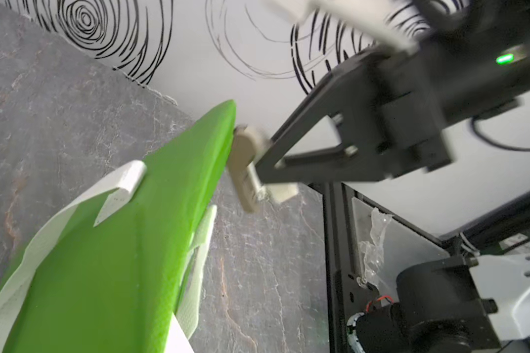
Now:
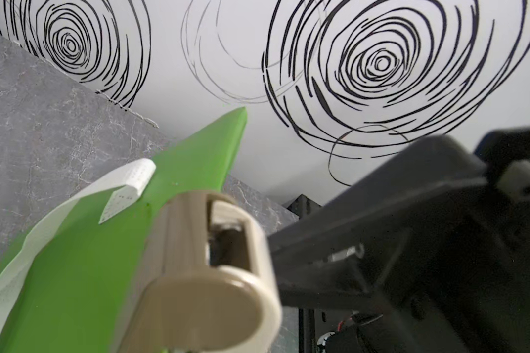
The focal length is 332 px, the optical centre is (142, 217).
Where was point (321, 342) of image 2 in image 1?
[351, 323]
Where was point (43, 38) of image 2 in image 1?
[56, 12]
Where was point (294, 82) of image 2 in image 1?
[324, 57]
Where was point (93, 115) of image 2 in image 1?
[114, 95]
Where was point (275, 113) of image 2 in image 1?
[302, 89]
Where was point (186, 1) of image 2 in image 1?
out of view
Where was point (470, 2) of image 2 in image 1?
out of view
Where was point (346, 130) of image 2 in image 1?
hidden
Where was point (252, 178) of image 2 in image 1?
hidden
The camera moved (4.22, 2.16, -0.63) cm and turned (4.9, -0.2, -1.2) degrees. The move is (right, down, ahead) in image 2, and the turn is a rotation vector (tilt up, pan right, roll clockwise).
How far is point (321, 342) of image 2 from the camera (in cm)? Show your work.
In image 1: (351, 323)
Lens distortion: small, but non-square pixels can throw off triangulation
Depth ≈ 43.1 cm
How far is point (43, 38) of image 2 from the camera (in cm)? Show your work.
In image 1: (56, 12)
Lens distortion: small, but non-square pixels can throw off triangulation
Depth ≈ 62.9 cm
